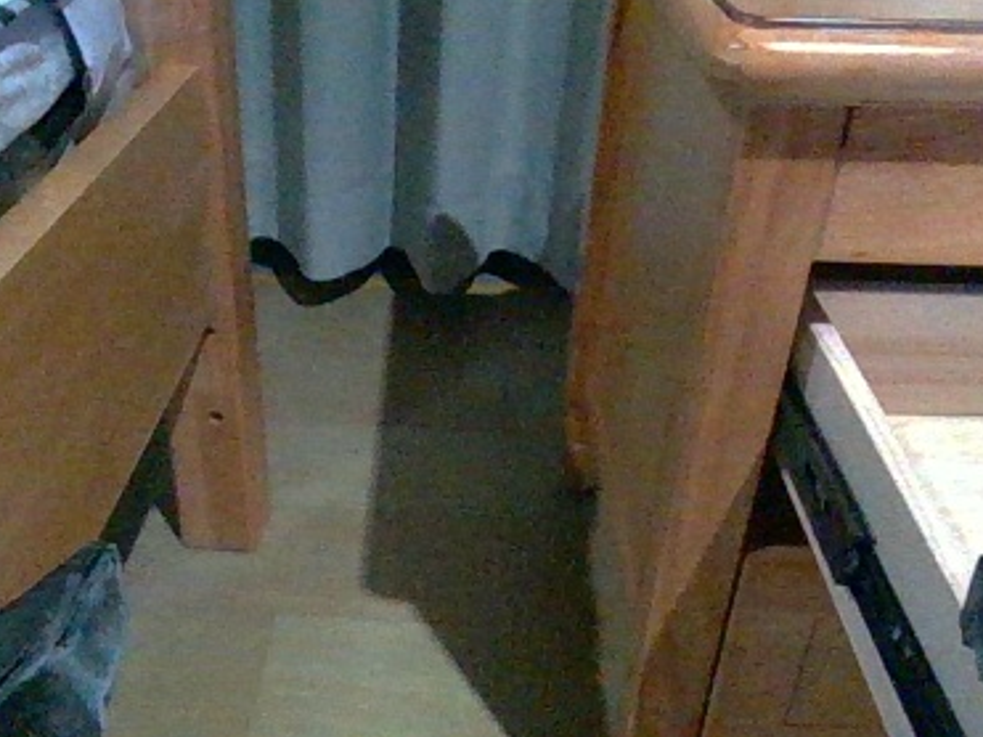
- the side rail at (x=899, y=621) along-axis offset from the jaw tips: 0.164 m
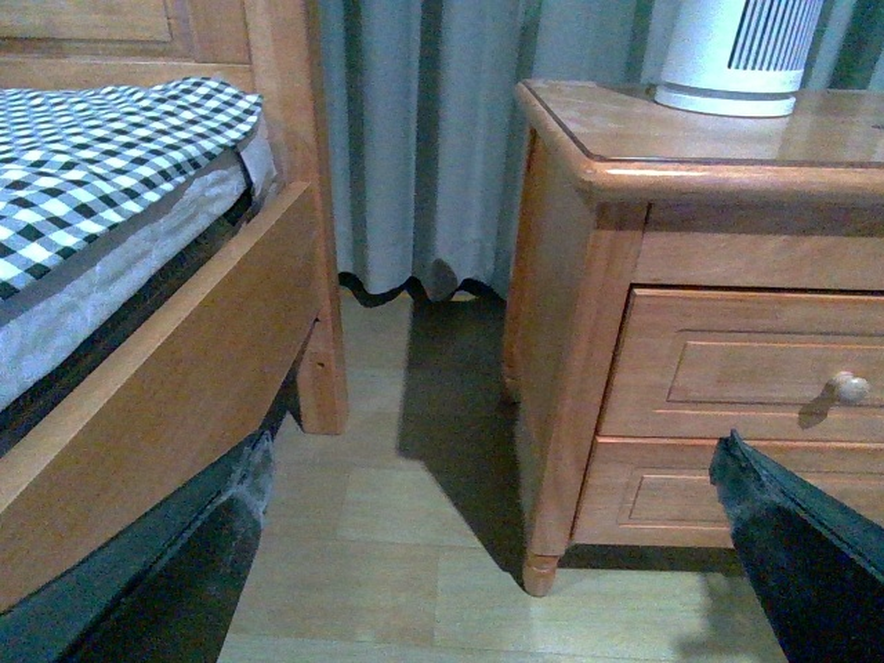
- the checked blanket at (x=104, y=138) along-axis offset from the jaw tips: 0.320 m
